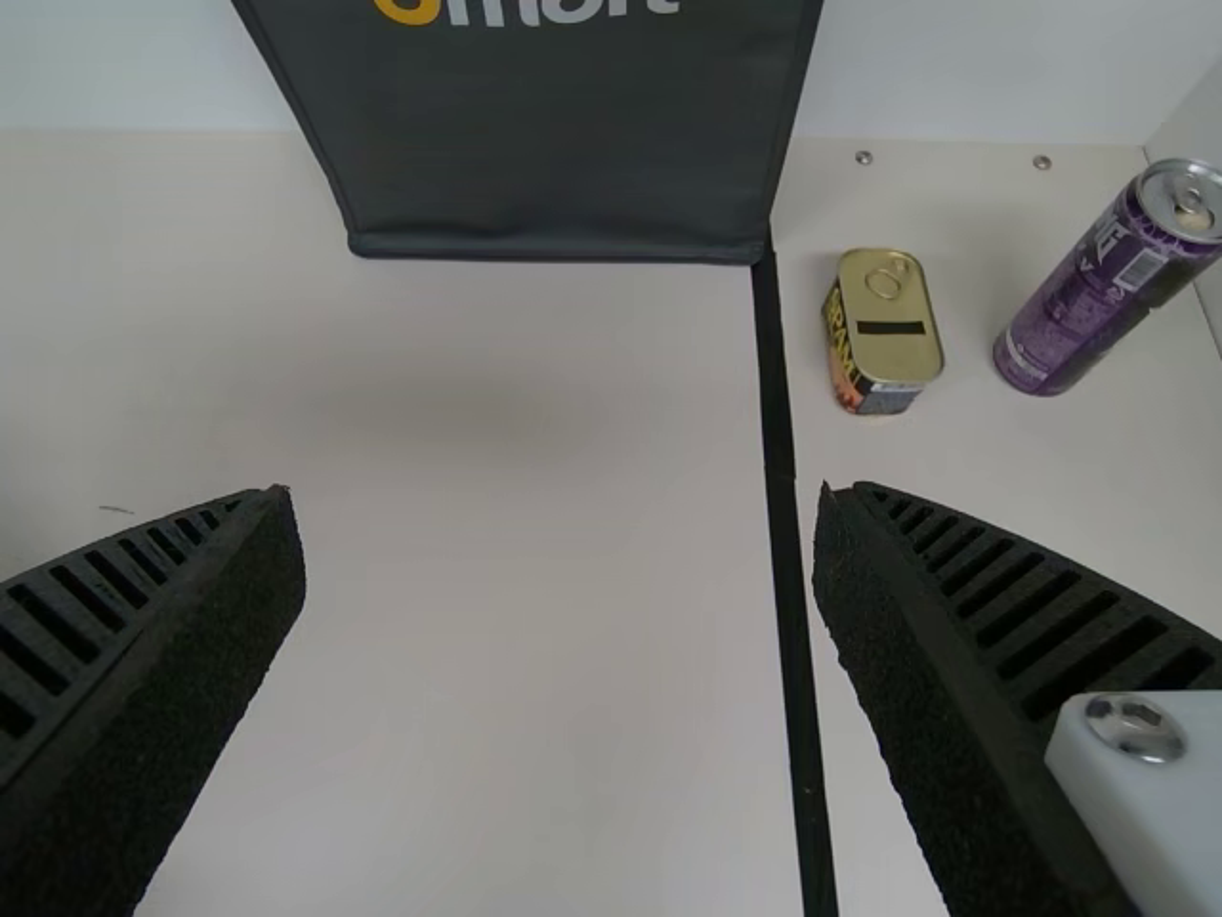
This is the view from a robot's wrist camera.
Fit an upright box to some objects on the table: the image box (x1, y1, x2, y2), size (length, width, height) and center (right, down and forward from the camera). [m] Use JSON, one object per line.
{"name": "small rectangular tin can", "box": [823, 248, 943, 415], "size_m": [0.102, 0.064, 0.049], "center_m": [0.168, -0.077, 0.485]}

